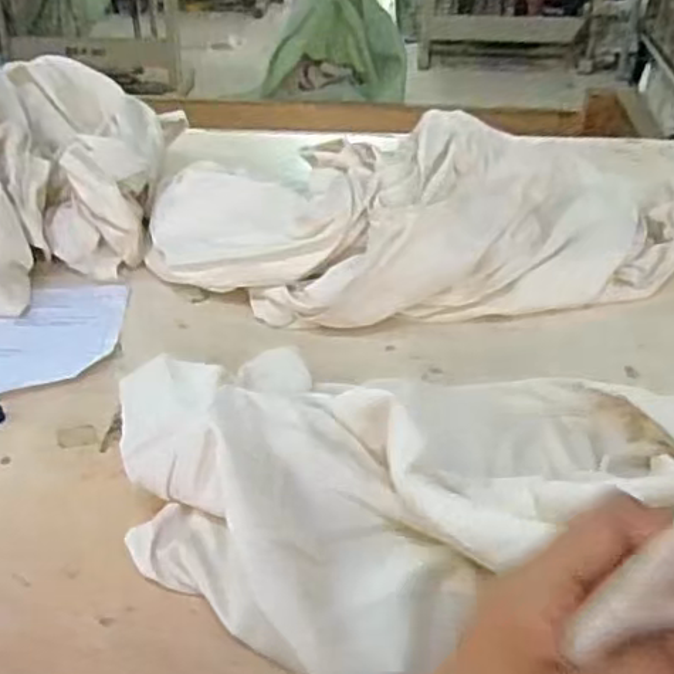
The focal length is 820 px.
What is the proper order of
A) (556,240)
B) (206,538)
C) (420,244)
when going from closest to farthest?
(206,538), (420,244), (556,240)

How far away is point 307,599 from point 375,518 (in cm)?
8.1

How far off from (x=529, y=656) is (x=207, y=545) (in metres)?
0.309

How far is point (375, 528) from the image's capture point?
0.510m

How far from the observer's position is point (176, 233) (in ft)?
2.738

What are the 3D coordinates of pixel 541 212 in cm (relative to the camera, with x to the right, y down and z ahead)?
(19.8, -11.9, 87.7)

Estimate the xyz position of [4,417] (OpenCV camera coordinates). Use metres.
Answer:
(-0.278, 0.067, 0.660)

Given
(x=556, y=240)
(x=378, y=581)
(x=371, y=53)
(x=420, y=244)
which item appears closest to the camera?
(x=378, y=581)

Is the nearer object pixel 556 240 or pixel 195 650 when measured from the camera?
pixel 195 650

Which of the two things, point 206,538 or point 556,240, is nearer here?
point 206,538

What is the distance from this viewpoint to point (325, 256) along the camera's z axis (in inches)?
29.88

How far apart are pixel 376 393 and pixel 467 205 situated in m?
0.289

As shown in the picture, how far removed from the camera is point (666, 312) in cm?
85.1

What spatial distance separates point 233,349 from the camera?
764 millimetres

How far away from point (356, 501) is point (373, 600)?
7.7 centimetres

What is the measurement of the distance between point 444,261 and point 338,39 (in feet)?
3.428

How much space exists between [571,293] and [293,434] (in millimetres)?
392

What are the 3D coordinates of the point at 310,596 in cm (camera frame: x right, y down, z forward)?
(-1.5, 14.8, 45.6)

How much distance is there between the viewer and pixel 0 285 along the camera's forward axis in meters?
0.788

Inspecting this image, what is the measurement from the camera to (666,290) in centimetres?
87.0

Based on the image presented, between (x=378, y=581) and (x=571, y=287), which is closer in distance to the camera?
(x=378, y=581)

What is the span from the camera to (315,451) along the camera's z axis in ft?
1.785

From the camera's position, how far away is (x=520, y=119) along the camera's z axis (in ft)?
4.777
